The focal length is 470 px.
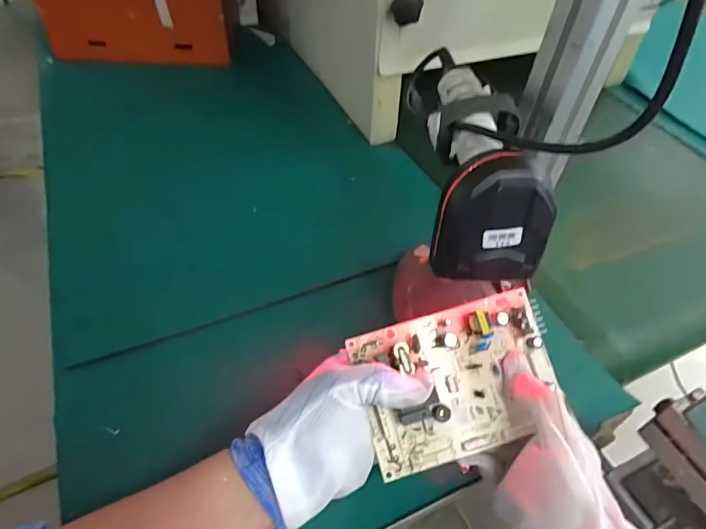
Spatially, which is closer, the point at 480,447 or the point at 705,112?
the point at 480,447

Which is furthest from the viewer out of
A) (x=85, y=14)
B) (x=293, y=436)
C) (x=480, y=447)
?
(x=85, y=14)

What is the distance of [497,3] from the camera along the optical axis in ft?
1.939

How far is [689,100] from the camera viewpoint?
31.38 inches

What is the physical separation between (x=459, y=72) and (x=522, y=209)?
149 mm

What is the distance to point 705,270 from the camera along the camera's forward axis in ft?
1.769

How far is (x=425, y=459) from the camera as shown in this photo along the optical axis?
0.328 meters

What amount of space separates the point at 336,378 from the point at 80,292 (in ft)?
1.043

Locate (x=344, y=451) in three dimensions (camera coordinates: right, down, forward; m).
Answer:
(-0.005, 0.118, 0.297)

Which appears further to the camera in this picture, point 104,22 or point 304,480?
point 104,22

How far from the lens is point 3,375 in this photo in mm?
1196

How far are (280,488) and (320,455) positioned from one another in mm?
29

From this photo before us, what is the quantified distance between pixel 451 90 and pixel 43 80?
705mm

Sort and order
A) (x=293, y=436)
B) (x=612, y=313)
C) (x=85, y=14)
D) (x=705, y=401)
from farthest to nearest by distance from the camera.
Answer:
1. (x=85, y=14)
2. (x=612, y=313)
3. (x=705, y=401)
4. (x=293, y=436)

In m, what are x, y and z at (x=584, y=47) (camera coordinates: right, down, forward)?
(0.162, -0.152, 0.329)

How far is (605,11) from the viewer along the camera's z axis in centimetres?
31.6

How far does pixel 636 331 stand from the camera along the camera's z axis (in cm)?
47.0

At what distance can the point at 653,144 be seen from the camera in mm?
690

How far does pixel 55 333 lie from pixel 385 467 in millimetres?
324

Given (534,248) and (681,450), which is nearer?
(534,248)

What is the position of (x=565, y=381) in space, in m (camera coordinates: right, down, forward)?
(0.189, 0.105, 0.419)

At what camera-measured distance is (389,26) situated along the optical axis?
55.2cm

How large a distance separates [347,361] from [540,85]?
260 millimetres
